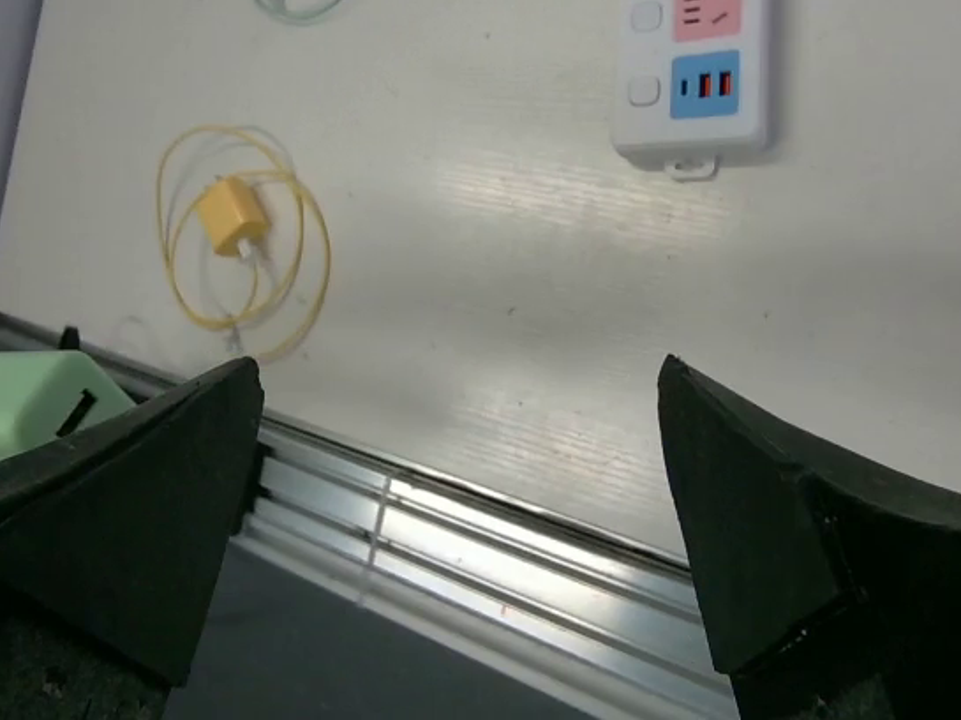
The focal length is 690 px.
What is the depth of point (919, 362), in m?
0.331
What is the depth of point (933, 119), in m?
0.337
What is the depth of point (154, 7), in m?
0.599
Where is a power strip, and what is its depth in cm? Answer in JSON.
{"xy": [695, 57], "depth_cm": 36.0}
